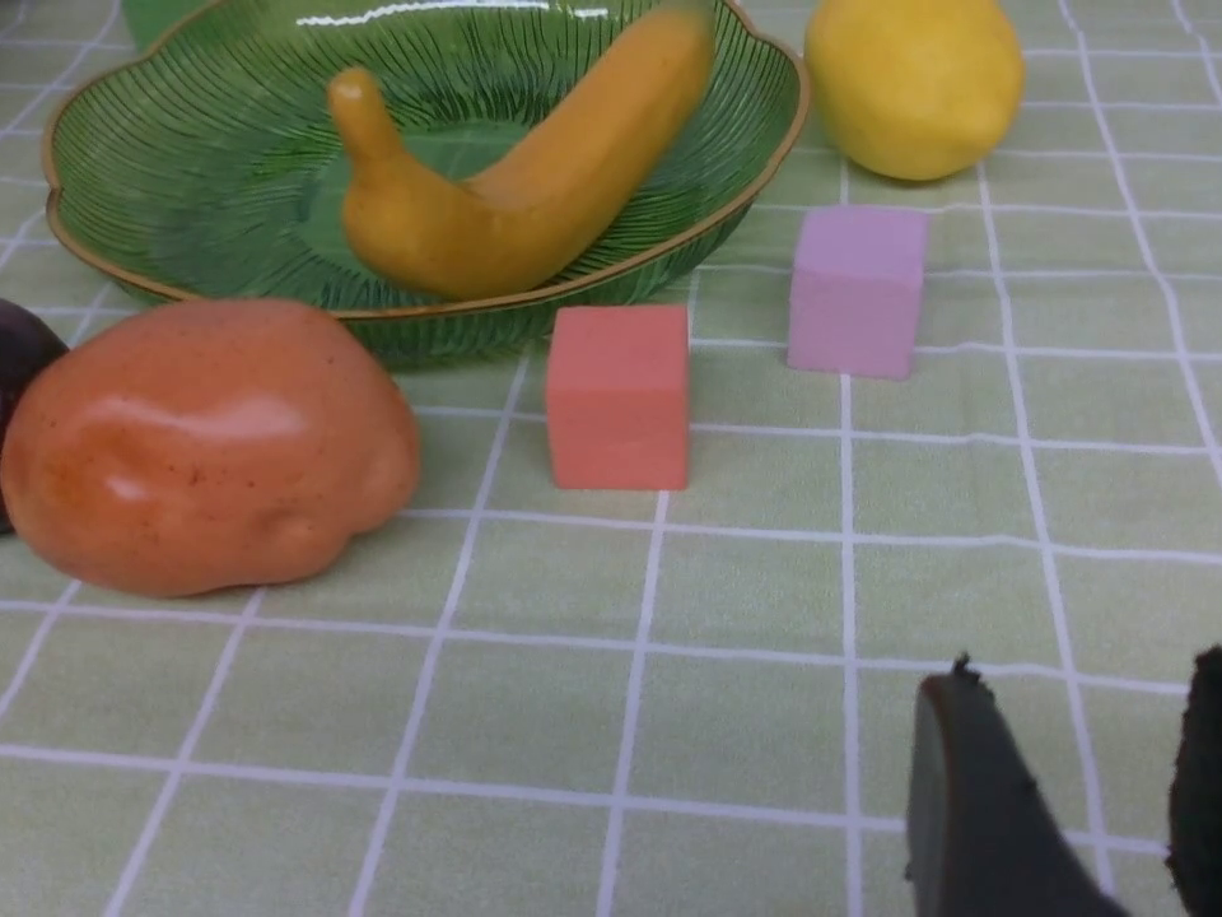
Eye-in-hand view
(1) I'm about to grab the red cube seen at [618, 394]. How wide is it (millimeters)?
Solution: 35
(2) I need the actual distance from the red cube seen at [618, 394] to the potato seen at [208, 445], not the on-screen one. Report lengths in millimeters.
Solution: 94
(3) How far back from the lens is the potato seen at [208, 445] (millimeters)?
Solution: 254
